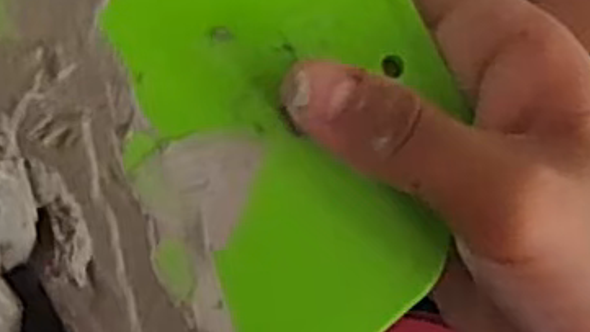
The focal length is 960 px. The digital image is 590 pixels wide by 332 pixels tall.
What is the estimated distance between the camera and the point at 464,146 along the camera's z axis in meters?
0.207

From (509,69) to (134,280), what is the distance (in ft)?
0.323

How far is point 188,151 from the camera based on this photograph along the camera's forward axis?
221mm

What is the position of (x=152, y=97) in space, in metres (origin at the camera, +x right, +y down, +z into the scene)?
(-0.032, -0.016, 0.221)

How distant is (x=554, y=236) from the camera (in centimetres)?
20.5

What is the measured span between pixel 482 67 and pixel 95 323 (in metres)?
0.107

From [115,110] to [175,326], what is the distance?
0.050 meters

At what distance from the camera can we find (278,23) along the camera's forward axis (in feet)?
0.750

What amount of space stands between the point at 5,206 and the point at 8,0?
0.175 feet

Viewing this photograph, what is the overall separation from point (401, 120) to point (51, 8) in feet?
0.272

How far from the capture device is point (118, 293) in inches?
8.39

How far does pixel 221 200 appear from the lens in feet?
0.723

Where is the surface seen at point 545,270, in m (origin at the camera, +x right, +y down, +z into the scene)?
(0.055, 0.023, 0.207)

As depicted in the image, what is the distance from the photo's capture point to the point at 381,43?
0.233 metres

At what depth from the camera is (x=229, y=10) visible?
226mm

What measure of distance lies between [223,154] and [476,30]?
0.067 meters

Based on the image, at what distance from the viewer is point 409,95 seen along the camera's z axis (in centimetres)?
21.4

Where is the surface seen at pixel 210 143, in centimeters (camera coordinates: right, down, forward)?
(-1.9, -0.5, 22.2)
